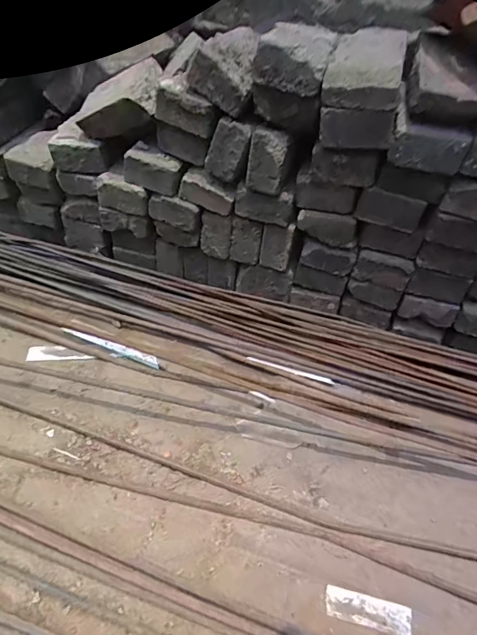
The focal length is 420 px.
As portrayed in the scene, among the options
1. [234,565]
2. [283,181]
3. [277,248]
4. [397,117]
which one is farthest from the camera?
[277,248]

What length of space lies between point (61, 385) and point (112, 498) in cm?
23.3

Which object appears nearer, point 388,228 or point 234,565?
point 234,565

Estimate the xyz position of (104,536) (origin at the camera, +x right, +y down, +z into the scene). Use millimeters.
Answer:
(-185, 303, 585)

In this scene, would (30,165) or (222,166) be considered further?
(30,165)

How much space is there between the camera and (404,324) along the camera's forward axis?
879 millimetres

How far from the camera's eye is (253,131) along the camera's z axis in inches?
27.17

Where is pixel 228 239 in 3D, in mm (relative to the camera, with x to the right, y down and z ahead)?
(-19, -156, 846)

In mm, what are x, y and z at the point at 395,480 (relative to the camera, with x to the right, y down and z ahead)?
(250, 260, 676)

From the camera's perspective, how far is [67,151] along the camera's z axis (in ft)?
2.654

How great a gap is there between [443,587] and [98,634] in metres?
0.450

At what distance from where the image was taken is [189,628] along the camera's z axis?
524 millimetres

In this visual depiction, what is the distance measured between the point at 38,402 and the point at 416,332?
739 millimetres

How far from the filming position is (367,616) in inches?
21.64

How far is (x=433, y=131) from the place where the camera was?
59.2 centimetres

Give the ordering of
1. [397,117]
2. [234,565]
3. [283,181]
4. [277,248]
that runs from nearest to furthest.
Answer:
[234,565] → [397,117] → [283,181] → [277,248]

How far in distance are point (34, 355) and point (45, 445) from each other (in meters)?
0.196

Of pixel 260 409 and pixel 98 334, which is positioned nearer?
pixel 260 409

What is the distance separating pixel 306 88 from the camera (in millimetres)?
622

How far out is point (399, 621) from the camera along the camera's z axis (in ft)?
1.793

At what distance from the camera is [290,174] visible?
28.89 inches

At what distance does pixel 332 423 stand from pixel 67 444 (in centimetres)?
44.2

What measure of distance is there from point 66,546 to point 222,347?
1.362ft
